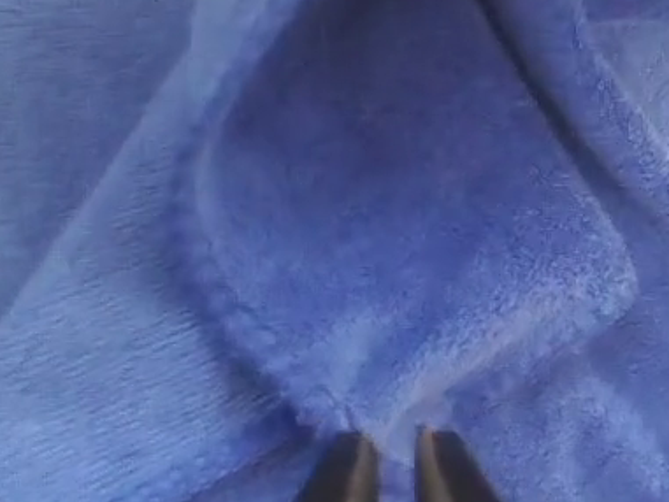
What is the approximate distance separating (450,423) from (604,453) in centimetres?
4.3

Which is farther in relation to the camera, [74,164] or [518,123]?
[518,123]

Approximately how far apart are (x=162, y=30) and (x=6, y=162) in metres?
0.04

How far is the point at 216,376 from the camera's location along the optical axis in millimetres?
148

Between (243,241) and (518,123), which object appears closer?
(243,241)

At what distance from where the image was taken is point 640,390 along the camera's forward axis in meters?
0.20

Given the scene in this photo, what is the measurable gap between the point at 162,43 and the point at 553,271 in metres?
0.09

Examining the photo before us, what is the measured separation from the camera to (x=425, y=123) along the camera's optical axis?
0.602ft

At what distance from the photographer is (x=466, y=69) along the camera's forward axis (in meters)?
0.19

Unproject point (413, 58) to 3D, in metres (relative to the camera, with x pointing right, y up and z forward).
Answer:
(0.017, 0.041, 0.184)

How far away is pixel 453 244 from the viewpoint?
0.18m

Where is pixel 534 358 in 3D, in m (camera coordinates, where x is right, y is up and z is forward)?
(0.043, -0.023, 0.181)

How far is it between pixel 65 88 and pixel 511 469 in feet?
0.34

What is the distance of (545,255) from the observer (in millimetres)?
179

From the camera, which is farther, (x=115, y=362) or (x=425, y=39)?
(x=425, y=39)

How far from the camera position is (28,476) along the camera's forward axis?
5.02 inches

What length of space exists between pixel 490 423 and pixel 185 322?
0.228ft

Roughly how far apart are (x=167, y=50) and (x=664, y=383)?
0.13 meters

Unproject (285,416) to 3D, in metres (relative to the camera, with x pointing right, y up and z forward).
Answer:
(-0.009, -0.029, 0.153)

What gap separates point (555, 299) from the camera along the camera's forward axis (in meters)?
0.18

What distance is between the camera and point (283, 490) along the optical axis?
0.10 m
